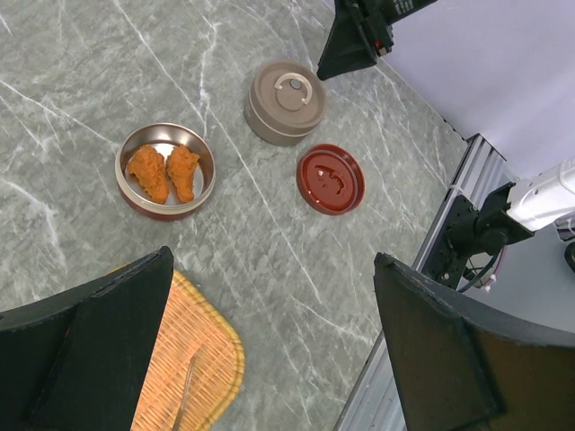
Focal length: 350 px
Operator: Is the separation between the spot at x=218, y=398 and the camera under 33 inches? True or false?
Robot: true
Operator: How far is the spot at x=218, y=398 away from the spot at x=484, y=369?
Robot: 15.3 inches
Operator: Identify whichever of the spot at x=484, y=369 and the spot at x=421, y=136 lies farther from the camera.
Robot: the spot at x=421, y=136
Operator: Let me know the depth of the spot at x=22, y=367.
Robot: 2.6 inches
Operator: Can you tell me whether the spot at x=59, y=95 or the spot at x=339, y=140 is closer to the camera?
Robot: the spot at x=59, y=95
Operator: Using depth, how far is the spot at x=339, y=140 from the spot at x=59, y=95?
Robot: 16.3 inches
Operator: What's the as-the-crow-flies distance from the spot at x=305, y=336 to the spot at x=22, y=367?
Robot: 17.2 inches
